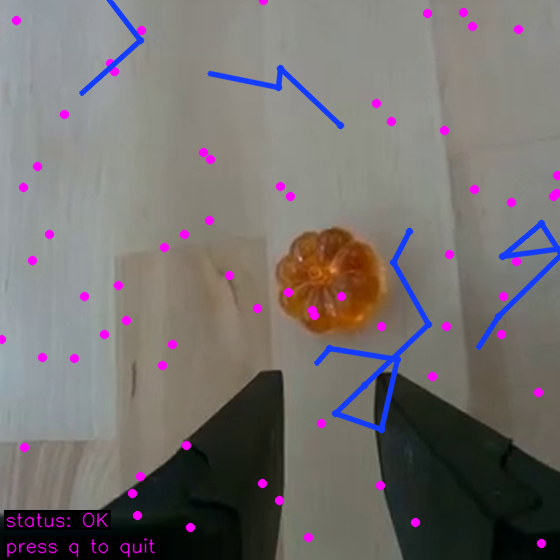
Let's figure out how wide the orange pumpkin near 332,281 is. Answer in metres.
0.024 meters.

